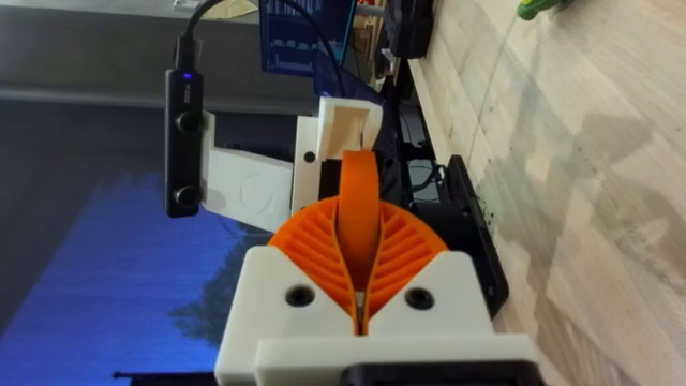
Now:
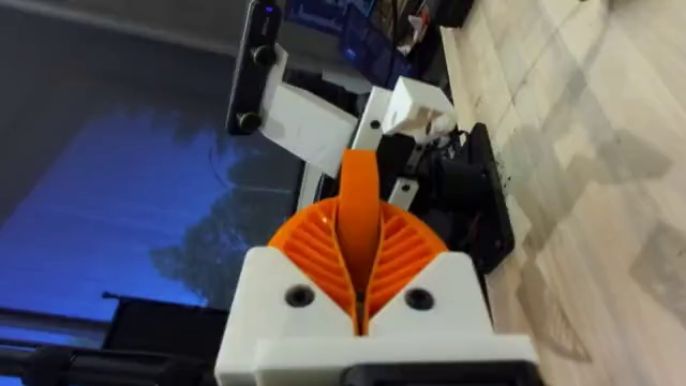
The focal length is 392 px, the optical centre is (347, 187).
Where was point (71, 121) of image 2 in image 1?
[71, 201]
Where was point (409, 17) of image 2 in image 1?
[383, 51]
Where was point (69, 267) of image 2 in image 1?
[79, 350]
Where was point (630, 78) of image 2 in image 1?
[593, 95]
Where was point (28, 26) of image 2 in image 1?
[25, 115]
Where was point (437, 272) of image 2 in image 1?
on the gripper
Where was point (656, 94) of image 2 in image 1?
[623, 112]
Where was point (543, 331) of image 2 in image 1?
out of view
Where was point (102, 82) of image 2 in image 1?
[99, 157]
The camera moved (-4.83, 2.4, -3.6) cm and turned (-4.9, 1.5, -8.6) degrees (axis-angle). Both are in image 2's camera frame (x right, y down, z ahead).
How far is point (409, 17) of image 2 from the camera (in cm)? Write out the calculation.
Same point in image 1: (383, 51)
Lens distortion: small
With the camera's turn undone = (383, 51) rotated by (4.9, -1.5, 8.6) degrees = (397, 19)
Disparity in x = 397 − 409 = -12 px
Pixels from centre = 397 − 347 = 50 px
Depth = (focal length × move right − pixels from centre × move ahead) ÷ disparity = (392 × (-4.83) − 50 × (-3.6)) ÷ (-12) = (-1893.36 − (-180)) ÷ (-12) = -1713.36 ÷ (-12) = 142.8 cm
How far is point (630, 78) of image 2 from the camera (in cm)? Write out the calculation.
Same point in image 1: (593, 95)
Lens distortion: small
With the camera's turn undone = (593, 95) rotated by (4.9, -1.5, 8.6) degrees = (597, 98)
Disparity in x = 597 − 630 = -33 px
Pixels from centre = 597 − 347 = 250 px
Depth = (focal length × move right − pixels from centre × move ahead) ÷ disparity = (392 × (-4.83) − 250 × (-3.6)) ÷ (-33) = (-1893.36 − (-900)) ÷ (-33) = -993.36 ÷ (-33) = 30.1 cm
